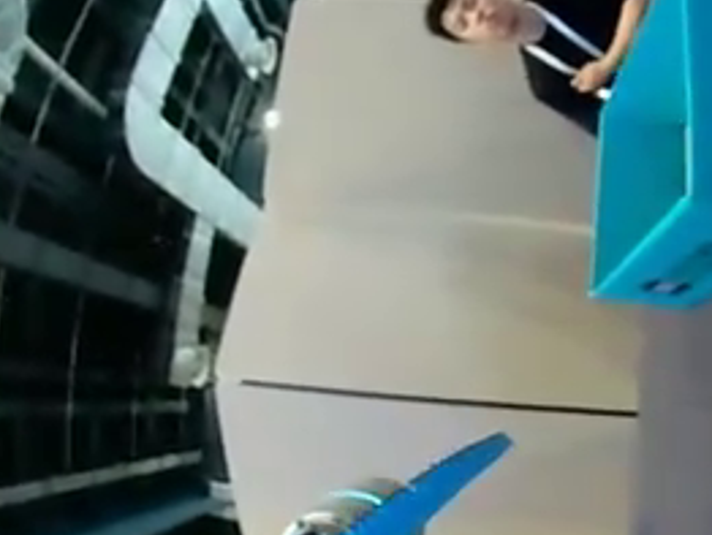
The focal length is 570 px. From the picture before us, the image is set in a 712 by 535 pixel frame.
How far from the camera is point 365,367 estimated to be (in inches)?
69.54

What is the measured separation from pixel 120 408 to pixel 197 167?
9.098 feet

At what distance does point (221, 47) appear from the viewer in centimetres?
642.0

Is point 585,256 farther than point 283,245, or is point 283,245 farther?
point 283,245

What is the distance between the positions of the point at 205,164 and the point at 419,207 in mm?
5255

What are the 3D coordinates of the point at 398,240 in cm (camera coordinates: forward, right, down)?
(193.1, 14.0, -9.0)

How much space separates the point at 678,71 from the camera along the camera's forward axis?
24.94 inches

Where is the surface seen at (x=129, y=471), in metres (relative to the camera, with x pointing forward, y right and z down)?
(6.066, -2.825, 2.123)

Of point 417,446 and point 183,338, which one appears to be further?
point 183,338

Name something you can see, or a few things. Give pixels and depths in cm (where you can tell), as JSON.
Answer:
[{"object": "blue insole", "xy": [425, 490]}, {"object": "teal shoebox", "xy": [710, 134], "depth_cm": 38.8}]

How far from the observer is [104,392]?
579.3cm

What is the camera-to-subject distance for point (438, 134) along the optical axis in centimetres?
194.8

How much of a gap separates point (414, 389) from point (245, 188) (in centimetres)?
555.2

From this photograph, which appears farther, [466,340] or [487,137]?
[487,137]

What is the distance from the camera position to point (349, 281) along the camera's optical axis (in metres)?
1.898

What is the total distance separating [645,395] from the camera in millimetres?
842

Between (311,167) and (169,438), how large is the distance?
5579mm

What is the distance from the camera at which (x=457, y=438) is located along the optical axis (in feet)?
5.537
